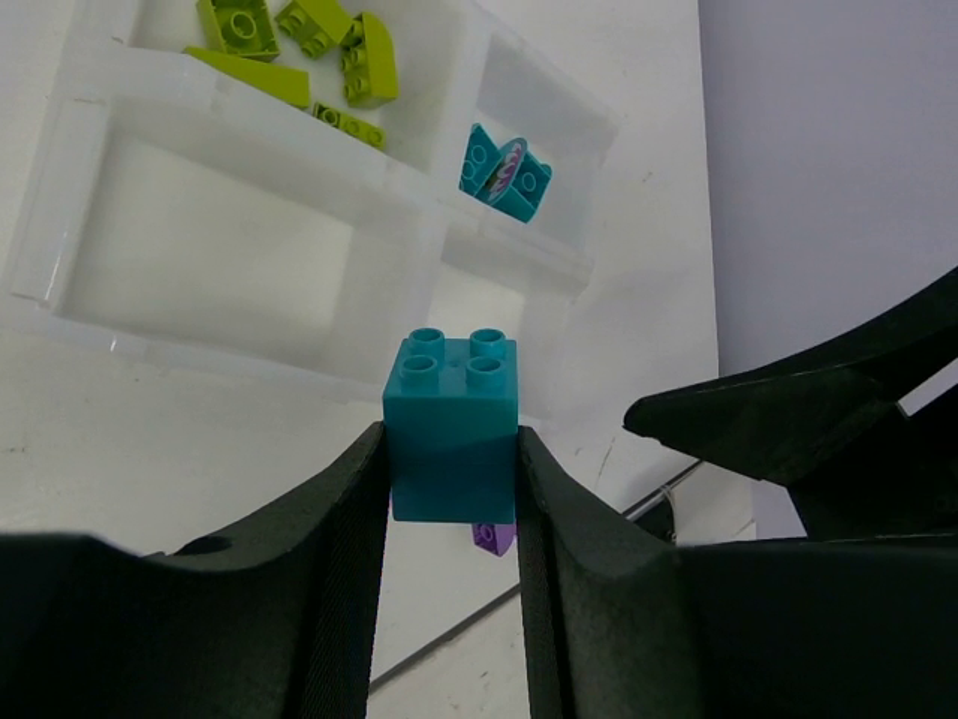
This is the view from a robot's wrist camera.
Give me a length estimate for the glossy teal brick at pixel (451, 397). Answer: 1.8 in
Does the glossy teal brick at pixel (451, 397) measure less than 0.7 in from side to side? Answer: no
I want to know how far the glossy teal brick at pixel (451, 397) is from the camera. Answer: 5.1 in
